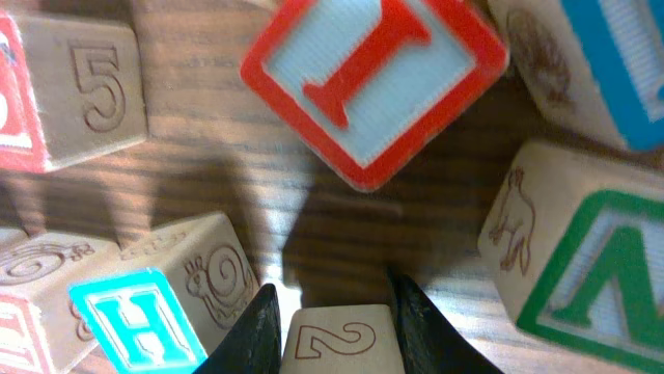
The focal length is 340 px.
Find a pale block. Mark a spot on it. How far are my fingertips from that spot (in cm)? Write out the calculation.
Where the fingertips would meet: at (328, 309), depth ~ 9.5 cm
Pale block: at (342, 337), depth ~ 8.5 cm
Forward = object depth - fingertip depth = 8.5 - 9.5 = -1.0 cm
Right of the fingertips ~ 0.4 cm
Down from the fingertips ~ 0.3 cm
Total distance = sqrt(forward**2 + right**2 + down**2) = sqrt((-1.0)**2 + 0.4**2 + 0.3**2) = 1.1 cm
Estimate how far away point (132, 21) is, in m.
0.086
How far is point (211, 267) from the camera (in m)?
0.087
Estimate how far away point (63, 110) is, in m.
0.070
